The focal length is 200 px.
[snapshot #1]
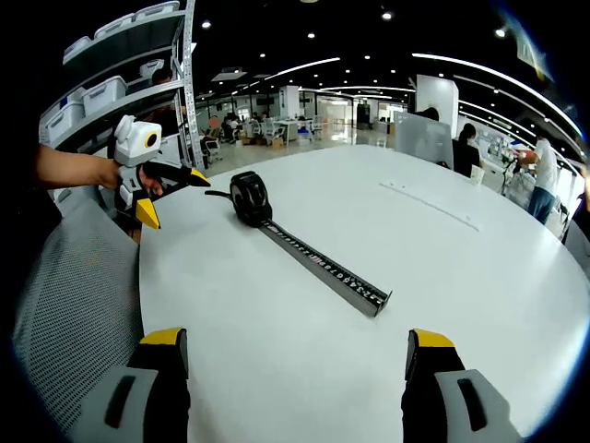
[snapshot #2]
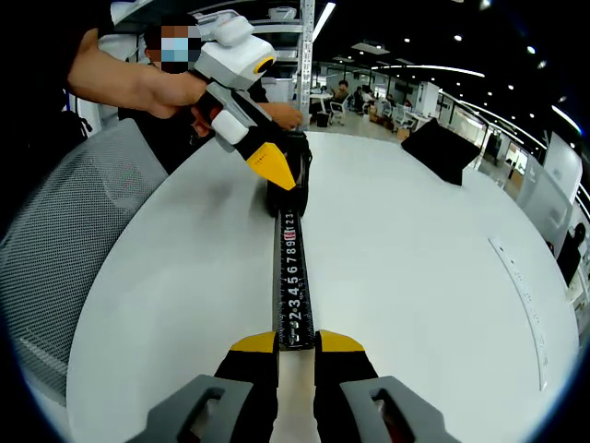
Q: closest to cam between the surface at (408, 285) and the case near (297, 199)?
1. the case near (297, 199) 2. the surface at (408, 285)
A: 2. the surface at (408, 285)
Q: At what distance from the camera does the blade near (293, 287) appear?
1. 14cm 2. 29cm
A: 1. 14cm
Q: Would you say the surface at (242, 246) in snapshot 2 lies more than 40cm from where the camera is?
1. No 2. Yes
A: 1. No
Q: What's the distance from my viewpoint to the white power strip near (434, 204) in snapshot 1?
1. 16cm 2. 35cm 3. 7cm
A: 2. 35cm
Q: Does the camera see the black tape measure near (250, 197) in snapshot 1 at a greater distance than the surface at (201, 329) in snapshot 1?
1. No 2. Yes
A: 2. Yes
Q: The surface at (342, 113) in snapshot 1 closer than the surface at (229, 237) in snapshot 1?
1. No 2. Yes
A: 1. No
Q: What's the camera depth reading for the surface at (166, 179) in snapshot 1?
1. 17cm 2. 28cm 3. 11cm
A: 2. 28cm
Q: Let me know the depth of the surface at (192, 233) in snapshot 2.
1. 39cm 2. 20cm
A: 2. 20cm
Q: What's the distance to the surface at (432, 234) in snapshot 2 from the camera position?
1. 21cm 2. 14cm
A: 1. 21cm
